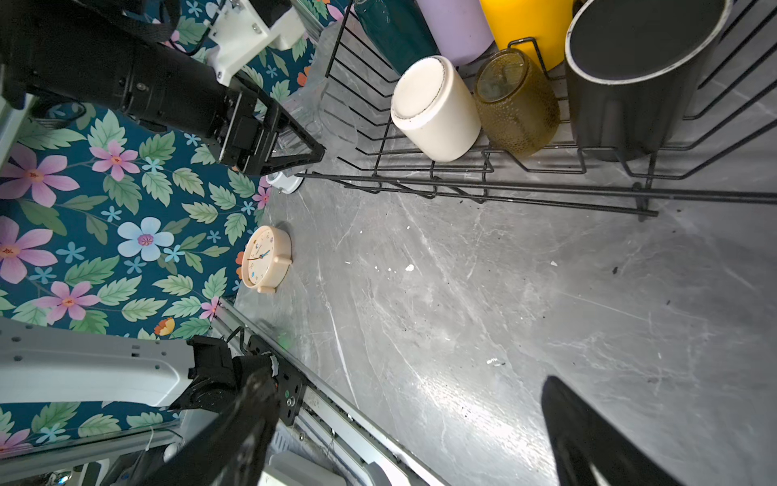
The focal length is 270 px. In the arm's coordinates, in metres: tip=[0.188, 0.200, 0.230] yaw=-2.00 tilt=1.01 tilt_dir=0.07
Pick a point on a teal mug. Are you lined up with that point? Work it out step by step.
Teal mug: pixel (395, 29)
Where the gripper would land, going straight down: (544, 362)
Gap right in the picture ~ -0.096 m
Gap up in the picture ~ 0.387 m
Picture right, in the arm's axes = (cos(yaw), sin(yaw)) = (cos(-2.00), sin(-2.00)) = (-0.416, -0.909)
Picture up, in the arm's axes = (-sin(yaw), cos(yaw)) = (0.909, -0.416)
Move = gap right * picture right + gap up * picture up = -0.096 * (-0.416, -0.909) + 0.387 * (0.909, -0.416) = (0.392, -0.074) m
Target = tip + move = (0.188, 0.200) + (0.392, -0.074) = (0.580, 0.126) m
Distance to move = sqrt(0.392**2 + (-0.074)**2) = 0.399 m
Lined up (within 0.02 m)? 0.399 >= 0.02, so no
